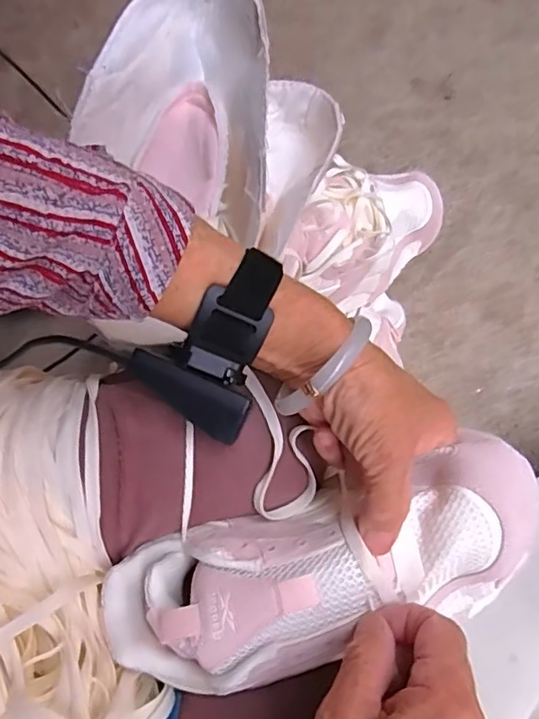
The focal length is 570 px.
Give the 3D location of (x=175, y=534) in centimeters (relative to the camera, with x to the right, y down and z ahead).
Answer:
(-5.8, 10.7, 35.0)

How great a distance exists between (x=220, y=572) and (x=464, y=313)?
57.2 centimetres

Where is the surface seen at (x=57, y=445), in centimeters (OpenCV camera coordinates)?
(-12.7, 5.1, 34.3)

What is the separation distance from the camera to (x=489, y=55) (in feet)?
2.799

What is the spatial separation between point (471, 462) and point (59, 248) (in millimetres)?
227

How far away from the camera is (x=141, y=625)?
1.089 feet

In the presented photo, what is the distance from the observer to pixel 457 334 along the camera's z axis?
76.6 cm

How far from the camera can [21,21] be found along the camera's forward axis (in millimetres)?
949

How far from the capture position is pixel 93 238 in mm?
252

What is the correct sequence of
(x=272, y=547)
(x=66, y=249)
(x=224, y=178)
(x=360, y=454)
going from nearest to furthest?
(x=66, y=249)
(x=360, y=454)
(x=272, y=547)
(x=224, y=178)

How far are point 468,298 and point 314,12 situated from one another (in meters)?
0.512

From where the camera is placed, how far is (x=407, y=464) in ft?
0.910

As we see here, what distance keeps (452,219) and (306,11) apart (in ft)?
1.342

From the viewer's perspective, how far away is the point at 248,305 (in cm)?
27.6

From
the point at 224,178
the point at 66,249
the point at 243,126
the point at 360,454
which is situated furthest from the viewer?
the point at 224,178

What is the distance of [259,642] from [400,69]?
0.836m

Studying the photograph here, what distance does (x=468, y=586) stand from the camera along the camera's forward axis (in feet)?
1.053

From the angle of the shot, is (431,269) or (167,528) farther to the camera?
(431,269)

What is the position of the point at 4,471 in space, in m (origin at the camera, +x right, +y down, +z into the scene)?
(-0.154, 0.065, 0.334)

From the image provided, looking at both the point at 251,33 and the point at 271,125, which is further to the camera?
the point at 271,125

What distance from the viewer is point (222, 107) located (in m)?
0.370

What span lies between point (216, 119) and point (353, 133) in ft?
1.736

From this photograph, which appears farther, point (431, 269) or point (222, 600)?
point (431, 269)
